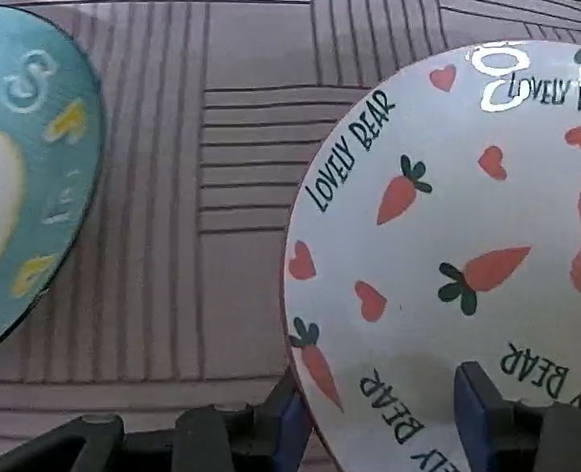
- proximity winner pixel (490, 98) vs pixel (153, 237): pixel (490, 98)
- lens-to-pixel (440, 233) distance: 18.2 cm
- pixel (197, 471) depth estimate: 8.0 cm
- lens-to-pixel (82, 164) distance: 23.4 cm
